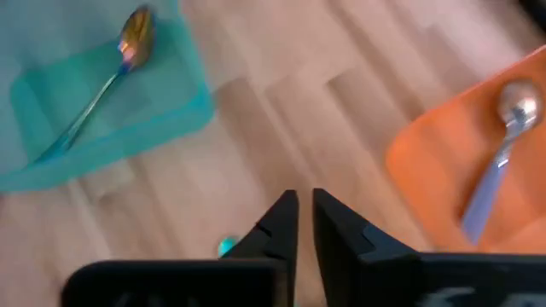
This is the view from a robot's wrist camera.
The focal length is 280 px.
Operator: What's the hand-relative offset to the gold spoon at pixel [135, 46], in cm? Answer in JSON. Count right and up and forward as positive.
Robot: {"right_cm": -13.0, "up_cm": 5.9, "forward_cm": 14.9}
